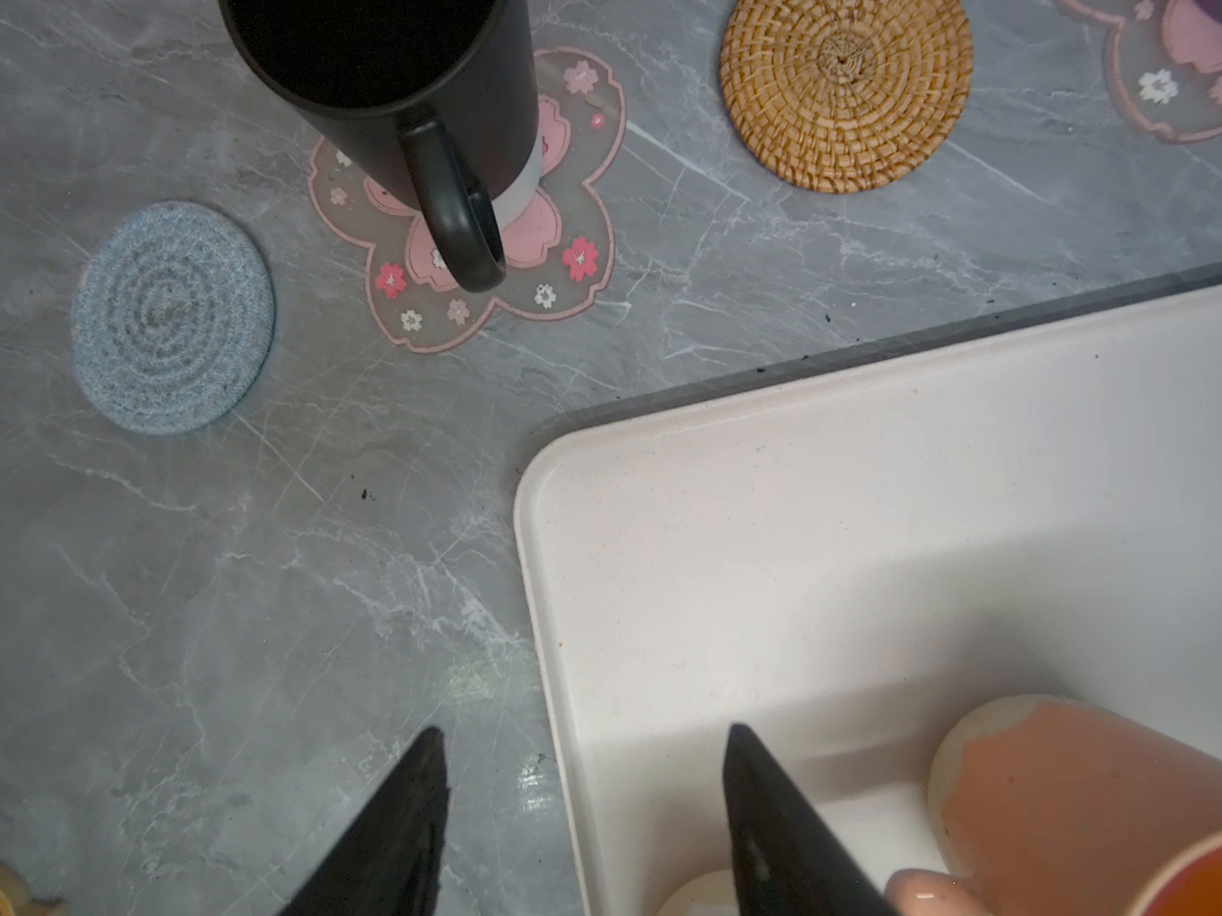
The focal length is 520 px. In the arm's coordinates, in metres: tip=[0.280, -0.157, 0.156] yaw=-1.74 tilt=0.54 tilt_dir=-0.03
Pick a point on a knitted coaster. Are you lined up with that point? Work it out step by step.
Knitted coaster: at (173, 316)
Spot straight below the gripper: (606, 603)
Error right in the image ≈ -0.210 m
Error up in the image ≈ 0.126 m
Image right, in the arm's axes = (cos(yaw), sin(yaw)) = (cos(-1.74), sin(-1.74)) = (-0.168, -0.986)
Image up, in the arm's axes = (-sin(yaw), cos(yaw)) = (0.986, -0.168)
Move = error right × image right + error up × image up = -0.210 × (-0.168, -0.986) + 0.126 × (0.986, -0.168) = (0.160, 0.186) m
New position = tip + move = (0.280, -0.157) + (0.160, 0.186) = (0.440, 0.029) m
Length of the move = √(0.160² + 0.186²) = 0.245 m
Lined up (within 0.02 m)? 0.245 ≥ 0.02, so no
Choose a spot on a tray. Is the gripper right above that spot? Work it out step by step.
Tray: at (909, 485)
Spot straight below the gripper: (606, 603)
Error right in the image ≈ 0.131 m
Error up in the image ≈ 0.049 m
Image right, in the arm's axes = (cos(yaw), sin(yaw)) = (cos(-1.74), sin(-1.74)) = (-0.168, -0.986)
Image up, in the arm's axes = (-sin(yaw), cos(yaw)) = (0.986, -0.168)
Move = error right × image right + error up × image up = 0.131 × (-0.168, -0.986) + 0.049 × (0.986, -0.168) = (0.026, -0.137) m
New position = tip + move = (0.280, -0.157) + (0.026, -0.137) = (0.306, -0.294) m
Length of the move = √(0.026² + (-0.137)²) = 0.139 m
Lined up (within 0.02 m)? 0.139 ≥ 0.02, so no
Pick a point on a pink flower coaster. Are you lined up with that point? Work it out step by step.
Pink flower coaster: at (560, 242)
Spot straight below the gripper: (606, 603)
Error right in the image ≈ -0.020 m
Error up in the image ≈ 0.155 m
Image right, in the arm's axes = (cos(yaw), sin(yaw)) = (cos(-1.74), sin(-1.74)) = (-0.168, -0.986)
Image up, in the arm's axes = (-sin(yaw), cos(yaw)) = (0.986, -0.168)
Move = error right × image right + error up × image up = -0.020 × (-0.168, -0.986) + 0.155 × (0.986, -0.168) = (0.156, -0.006) m
New position = tip + move = (0.280, -0.157) + (0.156, -0.006) = (0.436, -0.163) m
Length of the move = √(0.156² + (-0.006)²) = 0.156 m
Lined up (within 0.02 m)? 0.156 ≥ 0.02, so no
